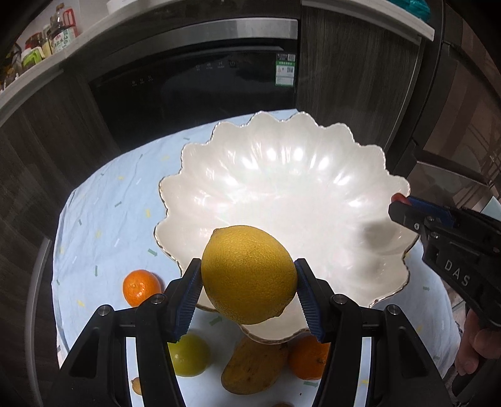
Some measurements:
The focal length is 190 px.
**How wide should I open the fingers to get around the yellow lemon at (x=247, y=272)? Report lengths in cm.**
5.4 cm

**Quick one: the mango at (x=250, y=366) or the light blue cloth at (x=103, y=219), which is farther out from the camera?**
the light blue cloth

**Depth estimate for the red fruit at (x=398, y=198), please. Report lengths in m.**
0.134 m

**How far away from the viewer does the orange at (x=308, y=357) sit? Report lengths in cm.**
12.2 cm

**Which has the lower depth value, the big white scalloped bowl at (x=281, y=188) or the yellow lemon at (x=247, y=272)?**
the yellow lemon

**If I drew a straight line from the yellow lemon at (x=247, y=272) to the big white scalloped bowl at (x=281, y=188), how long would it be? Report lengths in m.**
0.183 m

